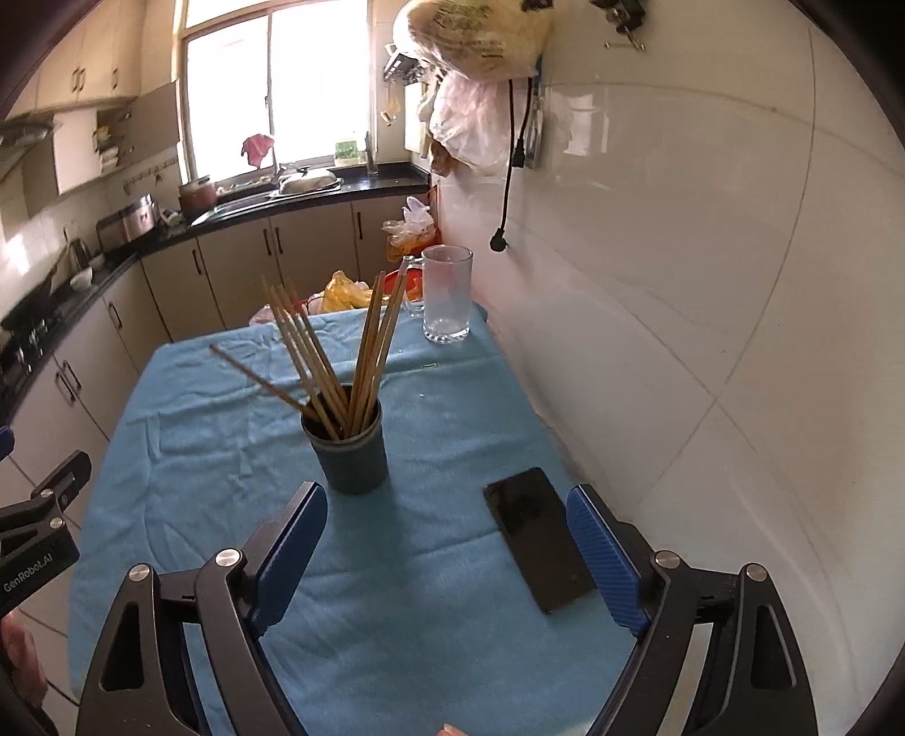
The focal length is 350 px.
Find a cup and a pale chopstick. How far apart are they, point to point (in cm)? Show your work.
Cup: pixel (444, 307), depth: about 54.6 cm
Pale chopstick: pixel (300, 407), depth: about 31.9 cm
Offset in the image plane: about 20.5 cm
Depth offset = 54.6 - 31.9 = 22.7 cm
Distance = sqrt(offset in the image plane^2 + depth offset^2) = sqrt(20.5^2 + 22.7^2) = 30.6 cm
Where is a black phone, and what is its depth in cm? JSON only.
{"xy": [526, 507], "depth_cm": 35.8}
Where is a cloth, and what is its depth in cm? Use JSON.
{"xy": [413, 627], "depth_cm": 26.7}
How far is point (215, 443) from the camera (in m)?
0.408
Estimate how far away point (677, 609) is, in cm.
5.2
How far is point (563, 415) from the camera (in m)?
0.622
